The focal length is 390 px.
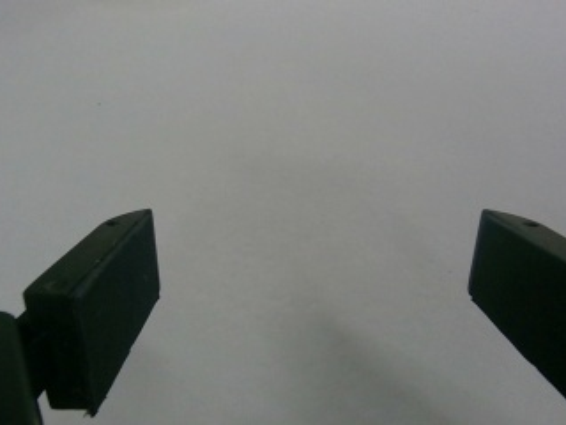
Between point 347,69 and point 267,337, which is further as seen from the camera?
point 347,69

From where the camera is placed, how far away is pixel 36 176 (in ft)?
0.579

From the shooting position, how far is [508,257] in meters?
0.086

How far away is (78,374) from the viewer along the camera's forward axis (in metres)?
0.064

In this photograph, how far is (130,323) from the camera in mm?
80

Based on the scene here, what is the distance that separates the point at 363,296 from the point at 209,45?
18.2 cm

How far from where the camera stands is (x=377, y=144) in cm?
19.4

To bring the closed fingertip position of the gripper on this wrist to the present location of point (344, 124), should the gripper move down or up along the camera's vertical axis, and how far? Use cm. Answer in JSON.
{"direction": "up", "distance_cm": 5.2}

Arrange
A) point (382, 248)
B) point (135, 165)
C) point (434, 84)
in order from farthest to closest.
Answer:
1. point (434, 84)
2. point (135, 165)
3. point (382, 248)

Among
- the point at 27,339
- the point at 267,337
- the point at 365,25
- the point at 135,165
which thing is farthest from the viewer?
the point at 365,25

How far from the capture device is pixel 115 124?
0.646ft

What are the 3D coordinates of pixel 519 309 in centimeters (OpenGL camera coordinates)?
(5.1, -2.1, -8.3)

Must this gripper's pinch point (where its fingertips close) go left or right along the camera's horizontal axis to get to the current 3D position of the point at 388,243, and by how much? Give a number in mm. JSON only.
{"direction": "right", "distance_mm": 37}

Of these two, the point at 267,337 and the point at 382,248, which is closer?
the point at 267,337

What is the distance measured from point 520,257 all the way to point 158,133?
0.168 m

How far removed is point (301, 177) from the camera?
0.592ft

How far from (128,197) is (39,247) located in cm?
4.0

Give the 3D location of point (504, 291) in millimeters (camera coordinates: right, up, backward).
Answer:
(50, -18, -87)

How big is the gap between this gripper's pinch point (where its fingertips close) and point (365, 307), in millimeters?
51

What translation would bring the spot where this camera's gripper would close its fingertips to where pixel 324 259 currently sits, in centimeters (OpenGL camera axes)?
(1.0, -1.3, -4.4)

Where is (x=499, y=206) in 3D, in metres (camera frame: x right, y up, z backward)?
(0.098, 0.003, -0.175)

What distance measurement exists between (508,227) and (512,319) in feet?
0.067

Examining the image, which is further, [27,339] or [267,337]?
[267,337]

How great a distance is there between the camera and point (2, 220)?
0.163 meters

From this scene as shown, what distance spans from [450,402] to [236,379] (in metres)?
0.072

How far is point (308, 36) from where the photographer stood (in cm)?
24.8

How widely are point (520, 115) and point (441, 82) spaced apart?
46mm
